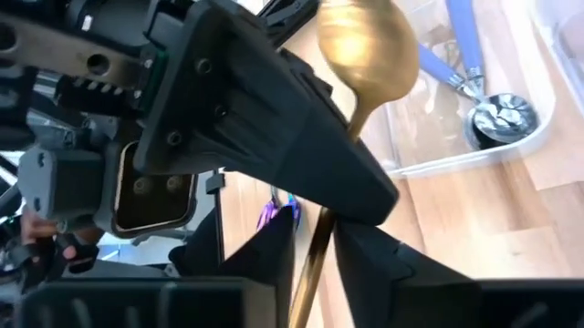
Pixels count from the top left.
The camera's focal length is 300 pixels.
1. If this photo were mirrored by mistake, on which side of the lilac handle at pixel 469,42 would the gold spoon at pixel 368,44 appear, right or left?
Right.
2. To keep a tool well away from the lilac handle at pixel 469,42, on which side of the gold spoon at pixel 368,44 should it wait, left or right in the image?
Left.
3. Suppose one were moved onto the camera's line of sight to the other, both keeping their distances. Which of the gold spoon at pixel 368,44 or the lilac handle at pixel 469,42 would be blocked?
The lilac handle.
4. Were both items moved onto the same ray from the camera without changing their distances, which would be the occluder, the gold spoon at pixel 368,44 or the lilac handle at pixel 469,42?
The gold spoon.
